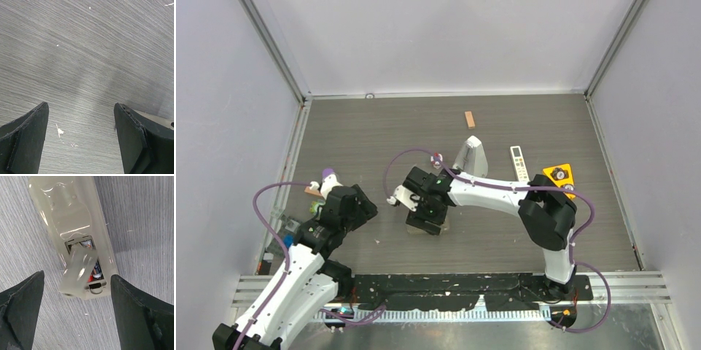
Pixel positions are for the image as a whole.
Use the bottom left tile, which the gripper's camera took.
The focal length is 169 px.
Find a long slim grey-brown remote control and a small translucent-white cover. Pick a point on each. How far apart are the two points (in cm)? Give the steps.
Long slim grey-brown remote control: pixel (69, 205), depth ≈ 12.6 cm
Small translucent-white cover: pixel (75, 271), depth ≈ 15.0 cm
Difference across the image ≈ 5.1 cm
Depth difference = 15.0 − 12.6 = 2.4 cm
Total distance = √(difference across the image² + depth difference²) = √(5.1² + 2.4²) = 5.6 cm
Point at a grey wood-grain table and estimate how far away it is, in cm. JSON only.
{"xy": [166, 221], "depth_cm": 15.1}
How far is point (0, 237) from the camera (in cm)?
16.7
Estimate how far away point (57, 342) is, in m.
0.26
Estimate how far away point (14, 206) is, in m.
0.15
